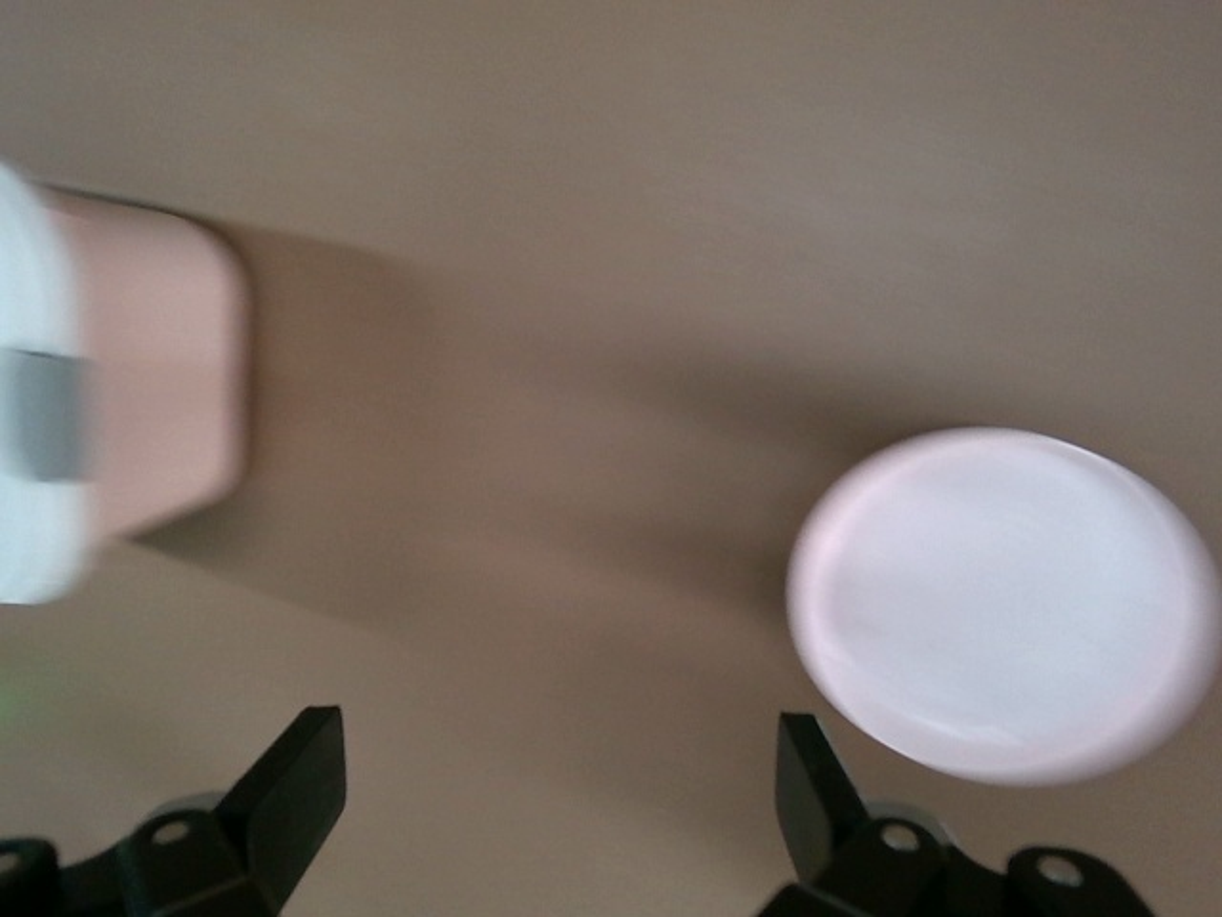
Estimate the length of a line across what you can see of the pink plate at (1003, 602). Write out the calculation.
Actual size ≈ 18.3 cm
Edges: (949, 774), (1060, 442)
Apparent size = √((1060 - 949)² + (774 - 442)²) = 350 px
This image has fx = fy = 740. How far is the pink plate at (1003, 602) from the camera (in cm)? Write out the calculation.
Depth = focal length × actual size / apparent size = 740 × 18.3 / 350 = 38.7 cm
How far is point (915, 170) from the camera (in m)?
0.35
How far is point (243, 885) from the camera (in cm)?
9.1
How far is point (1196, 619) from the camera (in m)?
0.34
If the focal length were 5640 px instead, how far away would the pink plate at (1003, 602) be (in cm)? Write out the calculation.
Depth = focal length × actual size / apparent size = 5640 × 18.3 / 350 = 294.9 cm
